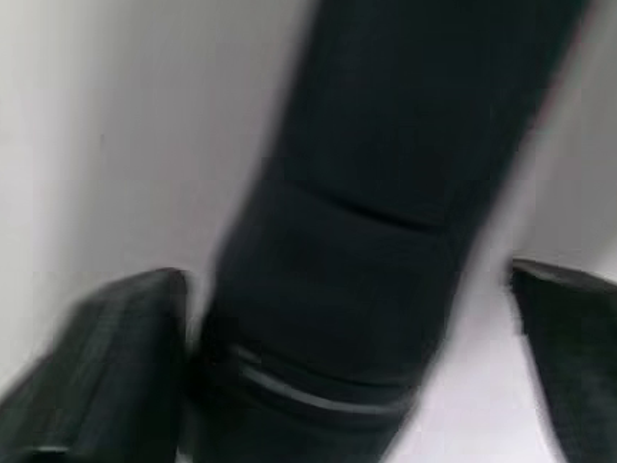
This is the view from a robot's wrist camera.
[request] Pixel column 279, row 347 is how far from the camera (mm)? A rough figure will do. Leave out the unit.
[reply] 80
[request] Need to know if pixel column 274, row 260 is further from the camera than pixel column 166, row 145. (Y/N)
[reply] N
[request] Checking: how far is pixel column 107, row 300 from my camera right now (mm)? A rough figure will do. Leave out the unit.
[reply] 78
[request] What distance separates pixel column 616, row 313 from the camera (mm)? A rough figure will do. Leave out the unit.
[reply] 74
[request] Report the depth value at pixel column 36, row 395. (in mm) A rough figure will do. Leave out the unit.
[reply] 62
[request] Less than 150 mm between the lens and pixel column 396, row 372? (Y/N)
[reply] Y
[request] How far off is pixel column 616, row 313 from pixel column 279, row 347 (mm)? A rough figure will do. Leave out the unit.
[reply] 46
